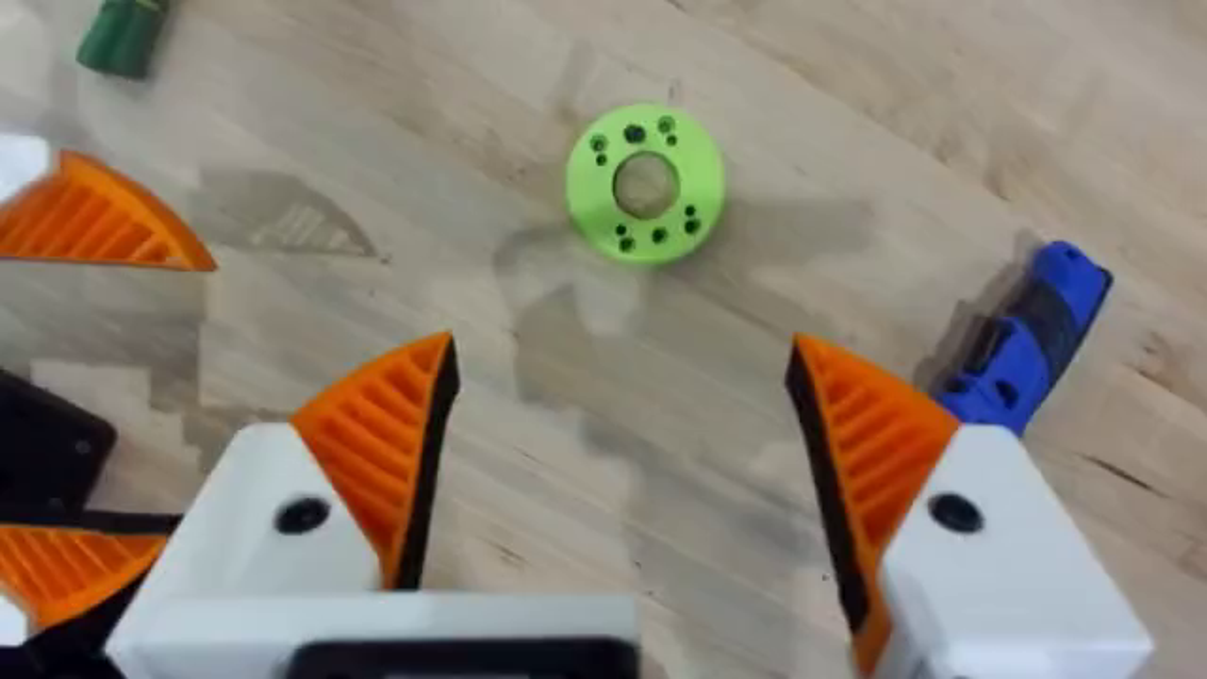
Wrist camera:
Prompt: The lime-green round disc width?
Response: ~9 cm

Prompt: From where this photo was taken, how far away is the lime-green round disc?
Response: ~39 cm

